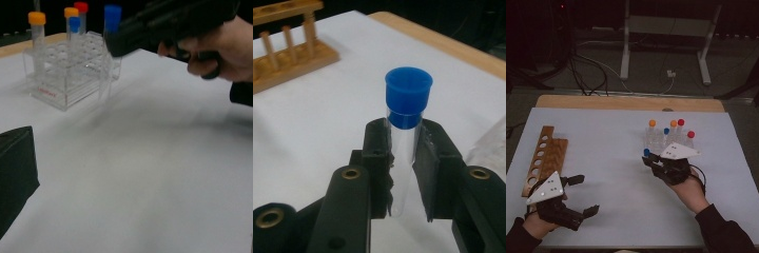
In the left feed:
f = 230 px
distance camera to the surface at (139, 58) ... 0.562 m
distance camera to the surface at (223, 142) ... 0.333 m
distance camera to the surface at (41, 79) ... 0.343 m
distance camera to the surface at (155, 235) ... 0.207 m
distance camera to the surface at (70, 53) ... 0.347 m
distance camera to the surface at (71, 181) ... 0.242 m
